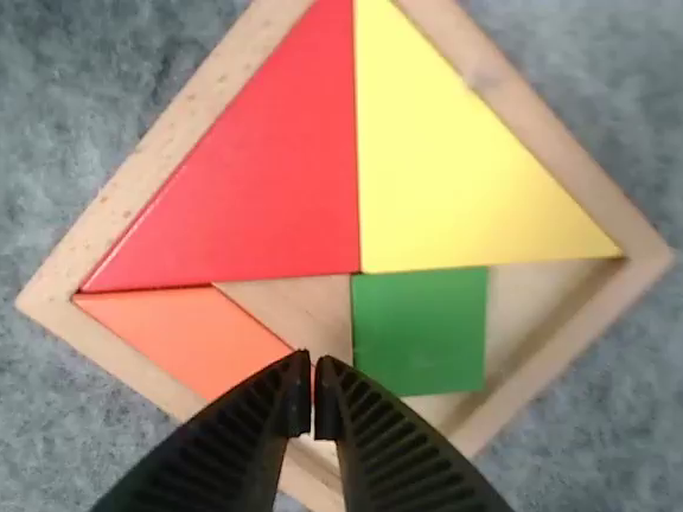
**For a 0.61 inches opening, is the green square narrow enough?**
no

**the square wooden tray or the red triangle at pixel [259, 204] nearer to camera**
the red triangle

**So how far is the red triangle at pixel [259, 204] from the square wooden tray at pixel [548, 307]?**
3.4 inches

